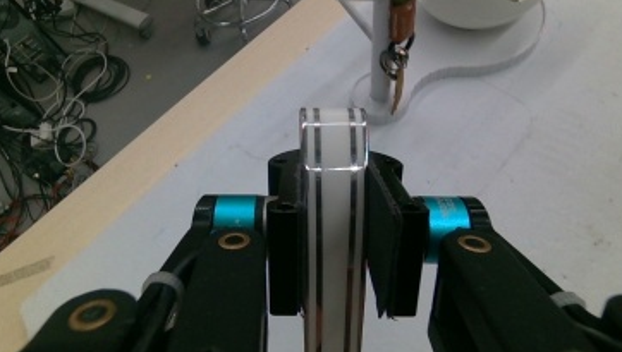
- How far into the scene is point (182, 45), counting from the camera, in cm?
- About 136.3 centimeters.
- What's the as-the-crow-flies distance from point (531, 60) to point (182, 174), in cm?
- About 37.3 centimeters.
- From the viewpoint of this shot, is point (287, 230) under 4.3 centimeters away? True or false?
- False.
